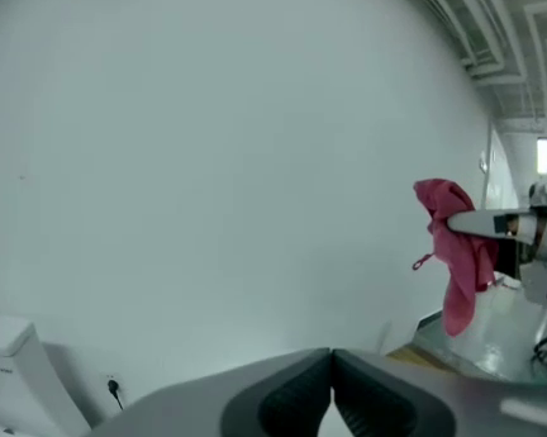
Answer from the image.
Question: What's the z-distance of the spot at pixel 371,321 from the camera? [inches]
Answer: 31.0 in

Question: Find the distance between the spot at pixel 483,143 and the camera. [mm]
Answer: 1112 mm

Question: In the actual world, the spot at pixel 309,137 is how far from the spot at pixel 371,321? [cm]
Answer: 89.5 cm

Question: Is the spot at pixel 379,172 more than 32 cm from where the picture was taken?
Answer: yes

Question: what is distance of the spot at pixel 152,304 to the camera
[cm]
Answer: 50.1 cm

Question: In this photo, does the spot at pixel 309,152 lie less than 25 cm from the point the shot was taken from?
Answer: no

